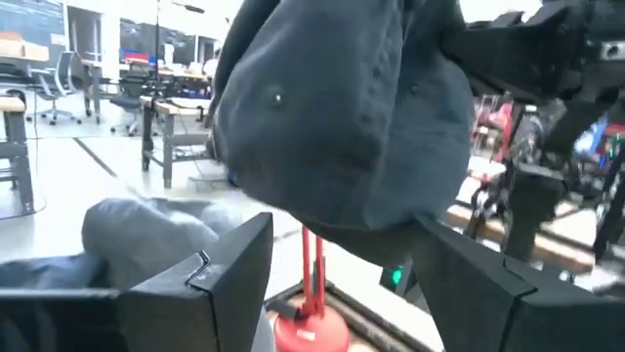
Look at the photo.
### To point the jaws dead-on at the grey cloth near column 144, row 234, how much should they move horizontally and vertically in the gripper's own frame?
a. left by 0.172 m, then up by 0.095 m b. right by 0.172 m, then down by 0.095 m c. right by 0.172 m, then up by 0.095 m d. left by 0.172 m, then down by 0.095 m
d

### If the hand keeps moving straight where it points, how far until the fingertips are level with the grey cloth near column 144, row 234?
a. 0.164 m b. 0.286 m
a

